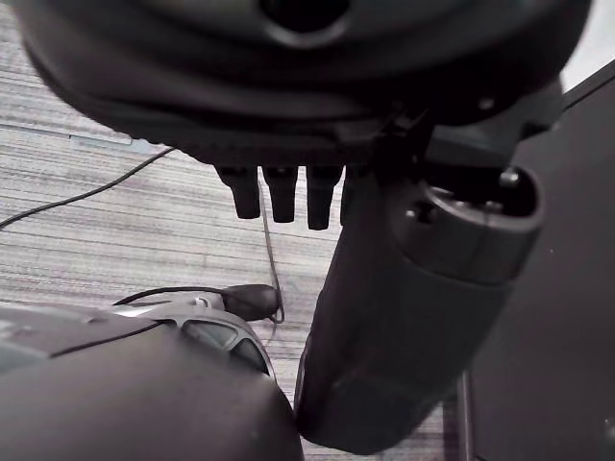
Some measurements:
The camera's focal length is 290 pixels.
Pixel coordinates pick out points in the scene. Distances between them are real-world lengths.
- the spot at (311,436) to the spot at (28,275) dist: 66 cm
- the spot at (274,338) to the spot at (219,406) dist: 52 cm
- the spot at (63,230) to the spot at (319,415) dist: 67 cm
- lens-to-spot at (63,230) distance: 56 cm
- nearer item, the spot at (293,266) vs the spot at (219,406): the spot at (219,406)
